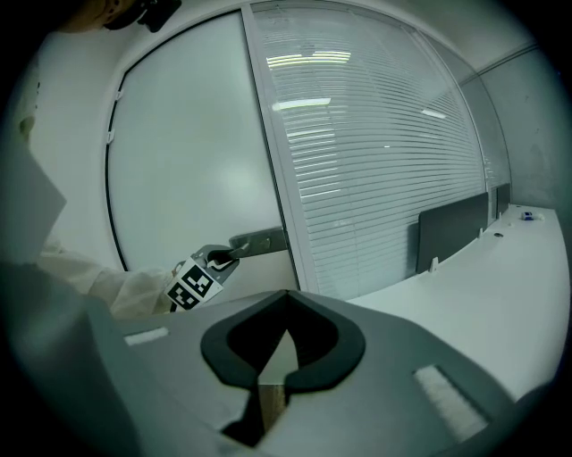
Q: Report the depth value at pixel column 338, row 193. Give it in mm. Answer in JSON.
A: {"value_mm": 371}
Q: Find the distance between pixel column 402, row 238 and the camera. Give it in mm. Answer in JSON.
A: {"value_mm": 392}
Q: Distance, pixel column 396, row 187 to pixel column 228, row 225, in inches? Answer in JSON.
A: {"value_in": 21.8}
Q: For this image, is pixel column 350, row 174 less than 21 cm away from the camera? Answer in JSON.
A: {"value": false}
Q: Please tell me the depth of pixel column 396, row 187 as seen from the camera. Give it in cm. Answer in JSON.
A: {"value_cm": 36.4}
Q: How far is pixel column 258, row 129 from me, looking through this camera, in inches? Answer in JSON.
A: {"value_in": 13.7}
